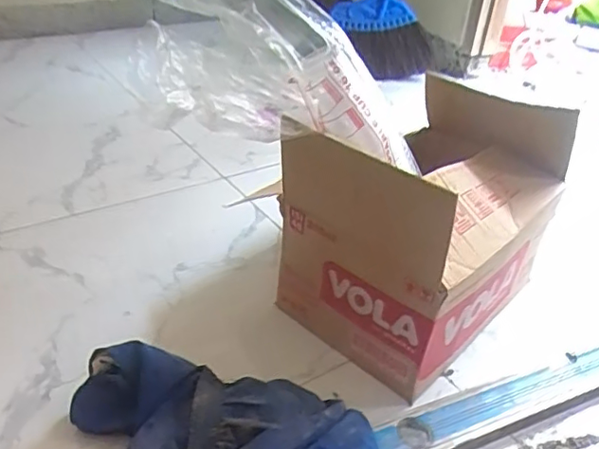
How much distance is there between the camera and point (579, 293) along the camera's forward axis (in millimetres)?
923

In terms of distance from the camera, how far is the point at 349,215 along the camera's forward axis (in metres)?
0.657

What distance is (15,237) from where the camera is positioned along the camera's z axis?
0.885m

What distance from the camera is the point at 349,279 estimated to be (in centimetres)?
68.9

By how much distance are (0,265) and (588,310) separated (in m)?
0.878

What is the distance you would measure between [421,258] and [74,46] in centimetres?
120.4

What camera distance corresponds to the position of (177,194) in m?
1.016

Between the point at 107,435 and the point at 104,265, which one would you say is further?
the point at 104,265

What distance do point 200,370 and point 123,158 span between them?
0.561 meters

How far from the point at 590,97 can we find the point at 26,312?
1585mm

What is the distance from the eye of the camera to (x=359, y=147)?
0.598 meters

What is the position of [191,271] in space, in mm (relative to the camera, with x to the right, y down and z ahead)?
(-160, 70, 866)

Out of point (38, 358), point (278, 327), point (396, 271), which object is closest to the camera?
point (396, 271)

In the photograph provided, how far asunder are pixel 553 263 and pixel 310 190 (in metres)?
0.491

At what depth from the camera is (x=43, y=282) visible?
80.9 centimetres

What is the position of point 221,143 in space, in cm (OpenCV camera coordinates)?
(-15.3, -15.9, 114.0)

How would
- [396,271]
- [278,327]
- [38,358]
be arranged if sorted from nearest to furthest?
[396,271]
[38,358]
[278,327]

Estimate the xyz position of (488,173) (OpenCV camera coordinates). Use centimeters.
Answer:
(25.3, -6.8, 77.8)

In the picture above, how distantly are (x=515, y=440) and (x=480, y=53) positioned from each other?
1194 millimetres

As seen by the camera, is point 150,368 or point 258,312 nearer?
point 150,368

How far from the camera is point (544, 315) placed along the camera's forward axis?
2.861 feet

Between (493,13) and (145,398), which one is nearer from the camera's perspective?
(145,398)

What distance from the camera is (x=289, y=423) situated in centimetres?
59.0
